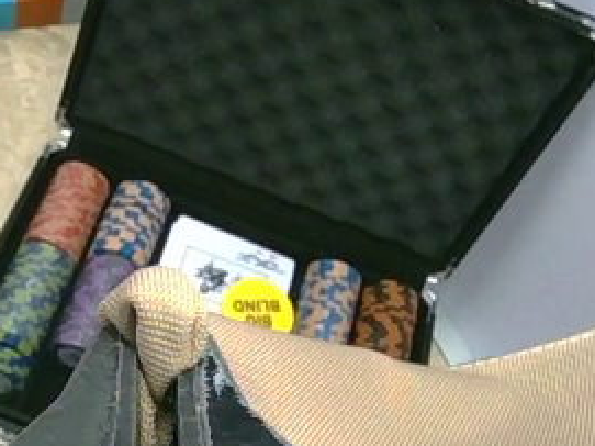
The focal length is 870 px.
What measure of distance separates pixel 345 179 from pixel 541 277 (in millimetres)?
147

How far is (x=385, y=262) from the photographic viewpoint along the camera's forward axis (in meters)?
0.63

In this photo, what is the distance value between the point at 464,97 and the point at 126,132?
8.93 inches

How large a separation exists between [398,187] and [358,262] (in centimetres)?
6.0

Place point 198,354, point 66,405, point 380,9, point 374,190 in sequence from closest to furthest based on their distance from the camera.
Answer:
point 66,405
point 198,354
point 380,9
point 374,190

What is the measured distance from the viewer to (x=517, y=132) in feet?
1.88

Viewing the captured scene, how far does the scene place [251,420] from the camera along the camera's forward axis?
0.331 ft

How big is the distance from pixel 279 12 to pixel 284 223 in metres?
0.15

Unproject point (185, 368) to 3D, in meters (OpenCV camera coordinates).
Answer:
(-0.016, 0.020, 0.121)

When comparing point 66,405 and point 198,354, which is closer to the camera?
point 66,405

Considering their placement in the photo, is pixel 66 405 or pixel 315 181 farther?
pixel 315 181

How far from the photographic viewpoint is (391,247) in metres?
0.63

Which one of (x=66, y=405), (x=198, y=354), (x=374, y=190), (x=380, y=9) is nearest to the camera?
(x=66, y=405)

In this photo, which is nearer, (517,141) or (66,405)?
(66,405)

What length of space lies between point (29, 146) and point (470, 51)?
0.31 metres

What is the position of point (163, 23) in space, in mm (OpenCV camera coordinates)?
(-86, -128, 549)

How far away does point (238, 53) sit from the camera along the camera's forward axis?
0.56 metres

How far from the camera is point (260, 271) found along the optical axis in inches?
23.66

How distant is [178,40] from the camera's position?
0.56 metres

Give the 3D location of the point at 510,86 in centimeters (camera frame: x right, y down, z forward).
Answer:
(12.8, -8.3, 55.3)

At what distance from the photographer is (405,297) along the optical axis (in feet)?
2.02

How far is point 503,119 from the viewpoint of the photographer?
568 millimetres

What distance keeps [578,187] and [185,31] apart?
266mm
